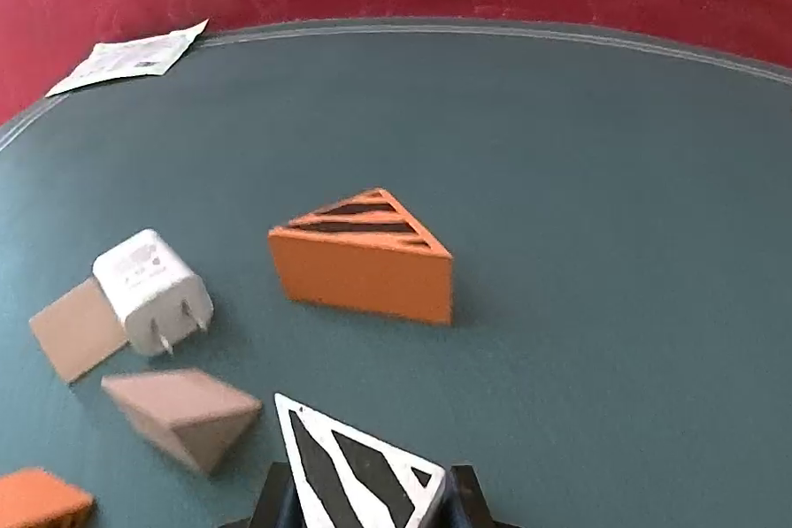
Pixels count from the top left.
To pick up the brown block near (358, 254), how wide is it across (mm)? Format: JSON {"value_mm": 40}
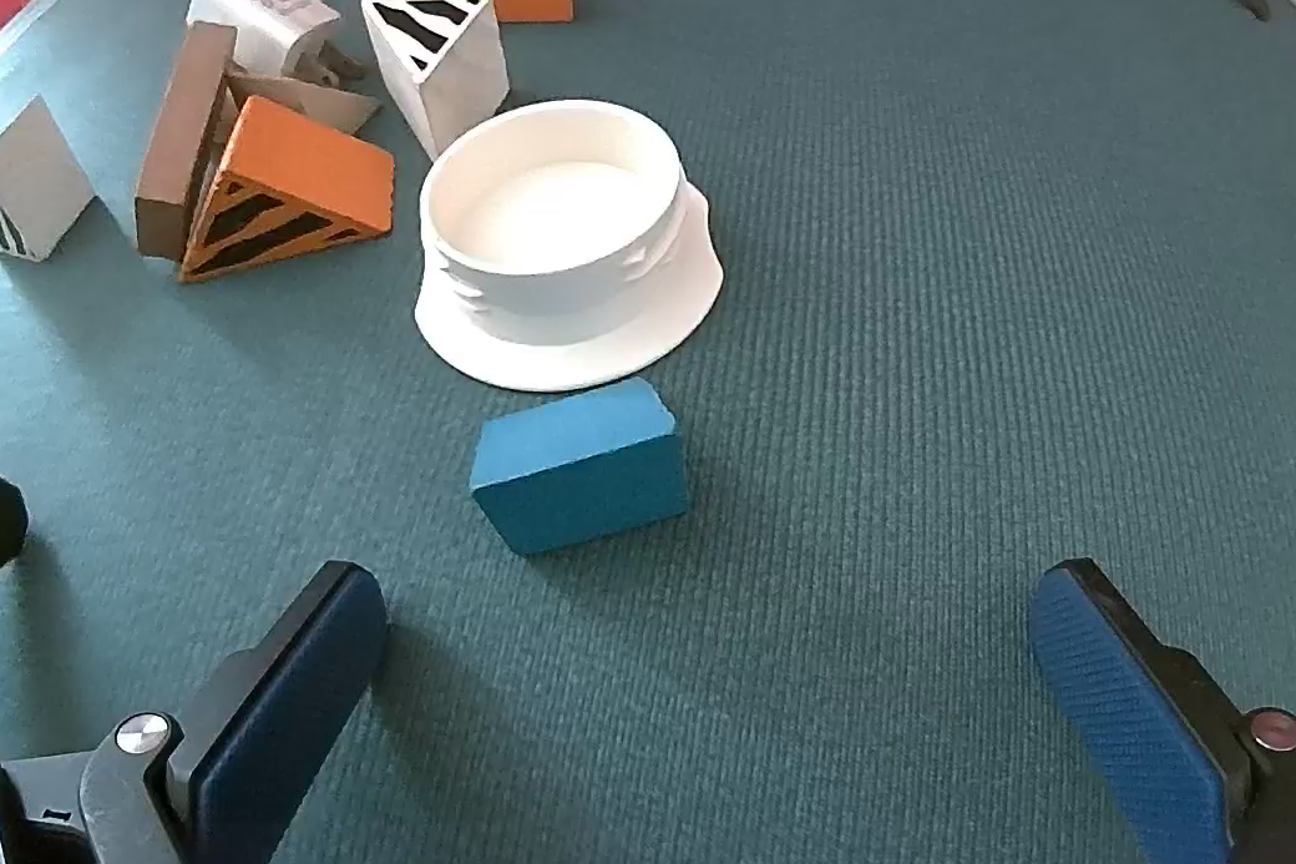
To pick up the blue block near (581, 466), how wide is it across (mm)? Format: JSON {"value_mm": 31}
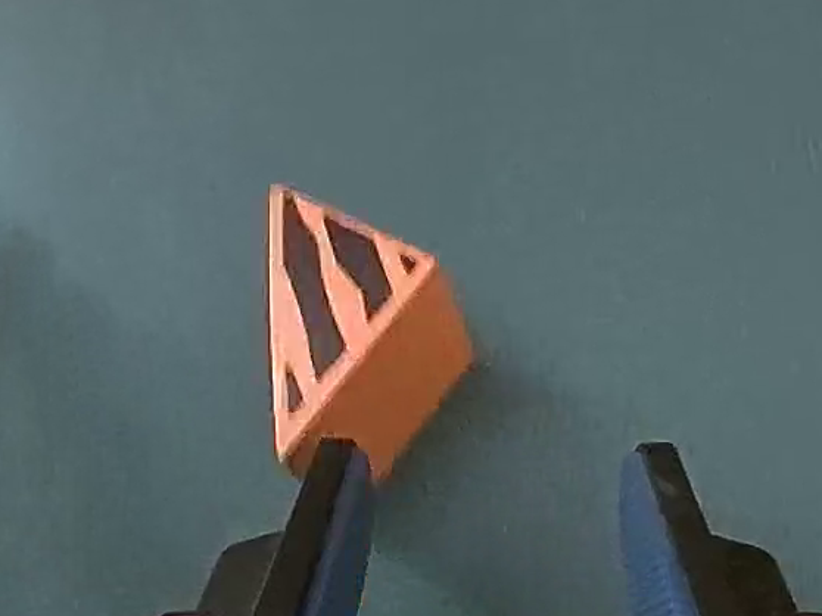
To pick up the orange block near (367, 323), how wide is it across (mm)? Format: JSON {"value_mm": 34}
